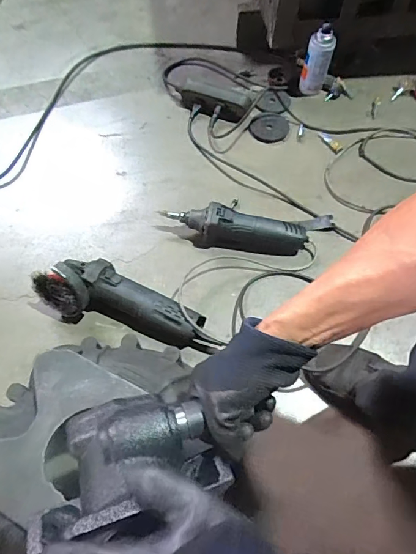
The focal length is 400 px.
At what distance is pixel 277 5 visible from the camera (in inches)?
35.31

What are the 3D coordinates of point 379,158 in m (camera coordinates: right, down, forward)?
(0.389, -0.268, 0.917)

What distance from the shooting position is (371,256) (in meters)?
0.324

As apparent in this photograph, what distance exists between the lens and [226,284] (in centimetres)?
77.3

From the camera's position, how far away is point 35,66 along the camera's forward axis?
108.4 centimetres

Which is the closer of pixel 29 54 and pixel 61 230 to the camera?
pixel 61 230

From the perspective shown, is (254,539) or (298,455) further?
(298,455)

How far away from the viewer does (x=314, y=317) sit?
349 millimetres

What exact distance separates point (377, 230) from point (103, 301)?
0.492 m

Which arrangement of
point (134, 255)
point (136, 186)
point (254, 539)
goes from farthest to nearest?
point (136, 186) > point (134, 255) > point (254, 539)

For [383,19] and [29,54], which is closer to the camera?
[383,19]

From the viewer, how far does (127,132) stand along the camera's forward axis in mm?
960

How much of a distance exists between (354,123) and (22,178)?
782 mm

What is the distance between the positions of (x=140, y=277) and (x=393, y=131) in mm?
702

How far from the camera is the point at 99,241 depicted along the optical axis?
81.2cm

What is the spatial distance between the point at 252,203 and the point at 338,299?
554 millimetres

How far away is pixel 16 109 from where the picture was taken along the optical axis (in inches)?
39.82

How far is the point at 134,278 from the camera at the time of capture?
76.6cm

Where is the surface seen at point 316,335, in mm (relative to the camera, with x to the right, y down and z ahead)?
(97, 52, 361)

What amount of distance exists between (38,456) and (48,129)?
0.782 metres

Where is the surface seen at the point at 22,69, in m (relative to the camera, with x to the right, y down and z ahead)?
(-0.494, -0.553, 1.078)

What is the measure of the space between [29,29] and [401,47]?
1.043 metres

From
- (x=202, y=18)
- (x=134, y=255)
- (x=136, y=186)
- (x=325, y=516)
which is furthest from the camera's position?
(x=202, y=18)
